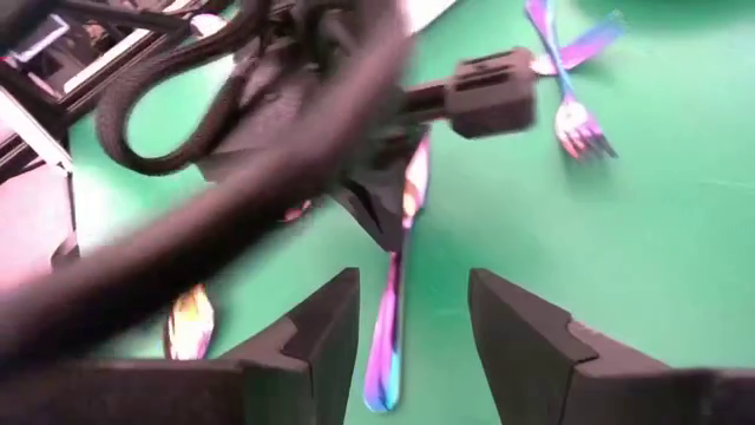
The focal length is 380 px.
the iridescent spoon seen at 383,364 lateral displacement relative to the gripper:
left by 0.8 centimeters
the fork seen at 580,136 vertical alignment error from the tool axis, hand camera:
up by 1.7 centimeters
the fork seen at 580,136 lateral offset from jaws:
right by 11.8 centimeters
axial distance tip to the iridescent spoon seen at 383,364:
7.8 centimeters
